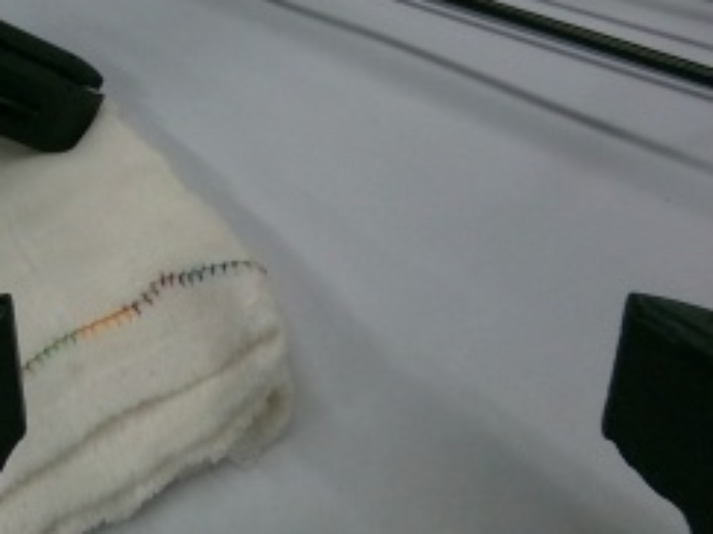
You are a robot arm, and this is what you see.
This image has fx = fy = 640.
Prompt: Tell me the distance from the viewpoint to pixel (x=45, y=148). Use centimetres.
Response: 18.3 centimetres

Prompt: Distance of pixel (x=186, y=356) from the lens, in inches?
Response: 5.5 inches

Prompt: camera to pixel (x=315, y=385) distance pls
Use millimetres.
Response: 148 millimetres

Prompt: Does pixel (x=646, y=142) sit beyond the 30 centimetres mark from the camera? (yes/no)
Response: no

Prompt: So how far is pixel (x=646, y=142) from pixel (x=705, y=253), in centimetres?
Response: 3.5 centimetres

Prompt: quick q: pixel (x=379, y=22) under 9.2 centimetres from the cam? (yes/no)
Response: no

